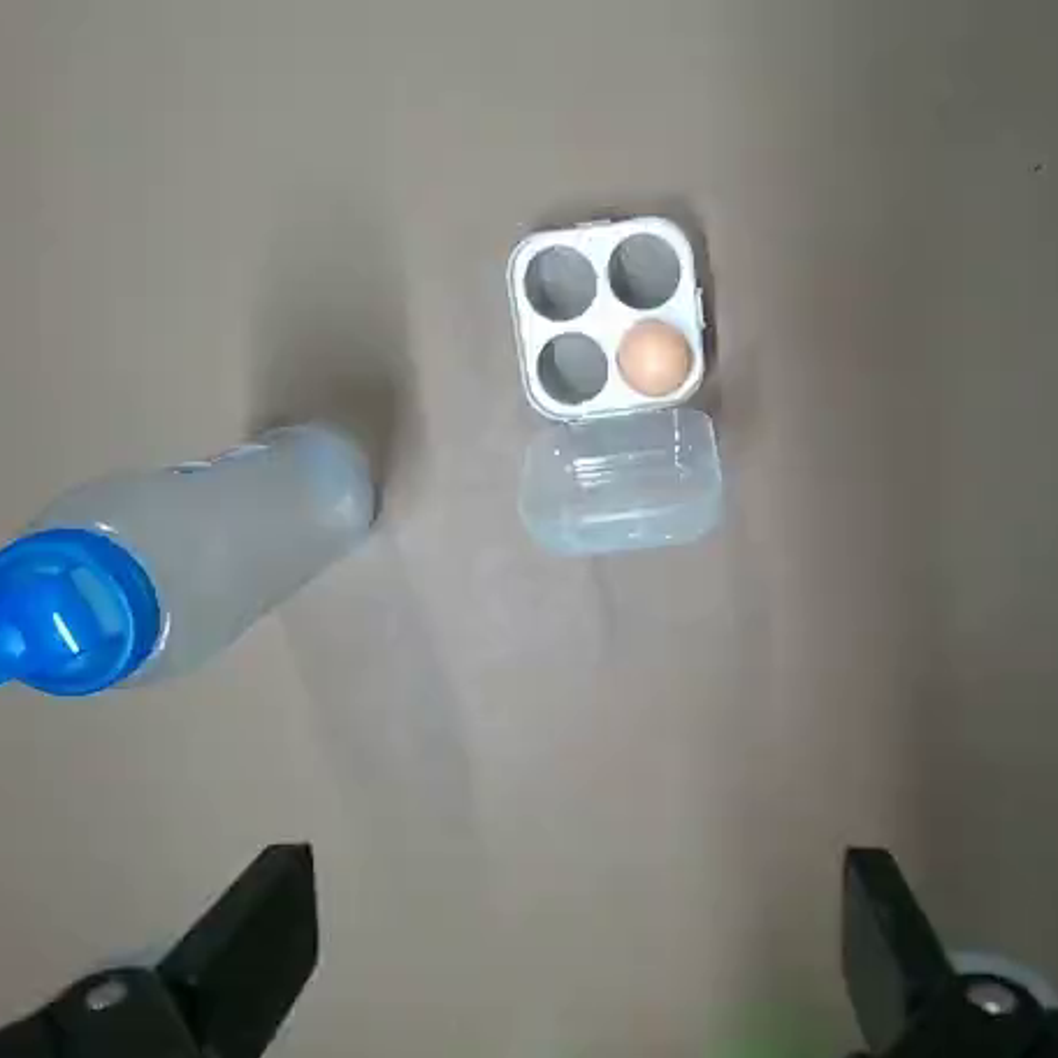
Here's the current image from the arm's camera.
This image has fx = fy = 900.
[request] Where should a robot be, left or right of the bottle at column 142, row 574, to push it away from the side edge of the picture it's nearest?
[reply] left
[request] If the arm is centered on the bottle at column 142, row 574 and needs to be centered on the brown egg at column 653, row 349, does it move left or right in the camera view?
[reply] right
